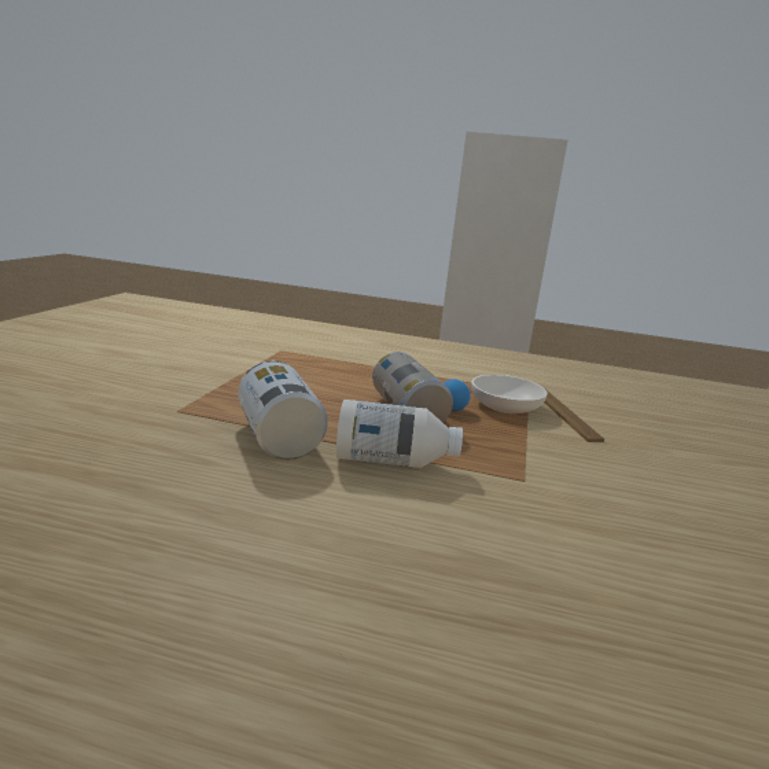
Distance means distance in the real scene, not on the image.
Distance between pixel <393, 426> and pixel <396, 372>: 152 mm
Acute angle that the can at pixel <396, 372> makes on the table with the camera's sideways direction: 72°
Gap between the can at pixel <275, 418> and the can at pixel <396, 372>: 101 mm
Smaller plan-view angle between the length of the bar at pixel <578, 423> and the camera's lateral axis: 81°
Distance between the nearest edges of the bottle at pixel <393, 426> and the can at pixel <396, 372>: 41 mm
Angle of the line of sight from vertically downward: 71°
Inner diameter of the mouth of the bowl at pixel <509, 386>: 97 mm
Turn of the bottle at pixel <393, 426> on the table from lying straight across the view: 4°
